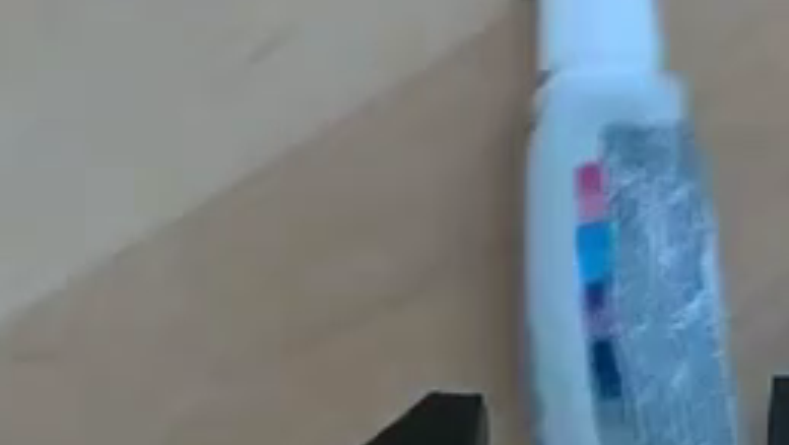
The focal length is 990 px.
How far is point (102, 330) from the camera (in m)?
0.138
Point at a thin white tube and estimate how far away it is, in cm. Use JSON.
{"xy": [613, 260], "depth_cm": 13.7}
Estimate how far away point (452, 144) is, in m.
0.151
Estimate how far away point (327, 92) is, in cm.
14.6
